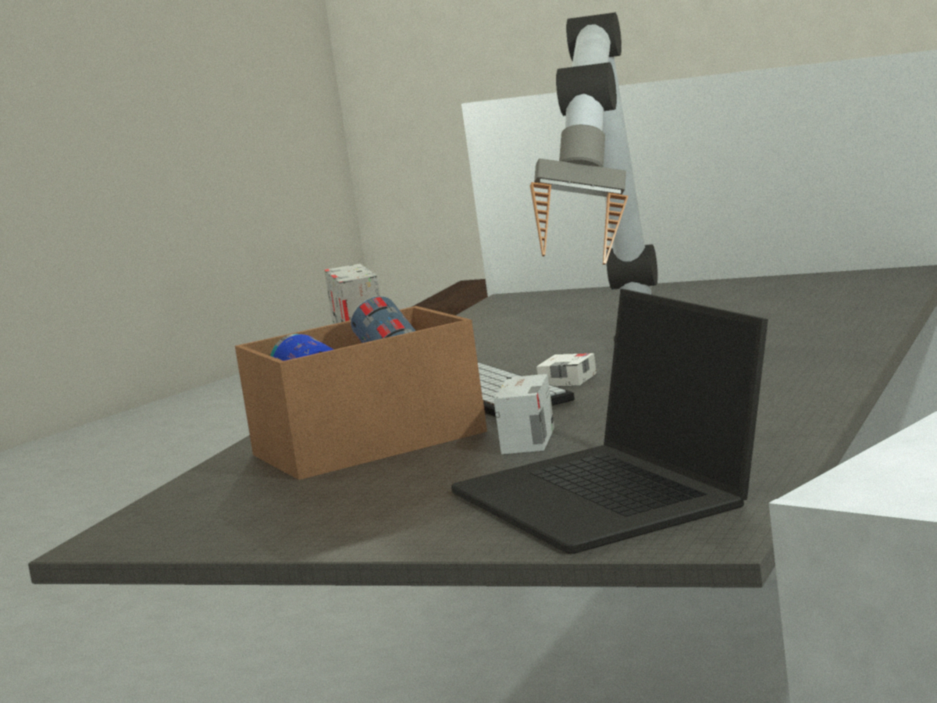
Depth of the box at [524, 414] from the viewer? Roughly is fine.
Answer:
~244 cm
Depth of the laptop at [650, 433] from the viewer? Roughly is fine.
Answer:
~227 cm
Depth of the surface at [469, 397] from the viewer? Roughly is fine.
Answer:
~258 cm
Depth of the surface at [232, 298] from the viewer? Roughly is fine.
Answer:
~656 cm
Depth of the surface at [755, 401] from the viewer? Roughly is fine.
Answer:
~206 cm
Depth of the surface at [620, 287] from the viewer? Roughly is fine.
Answer:
~295 cm
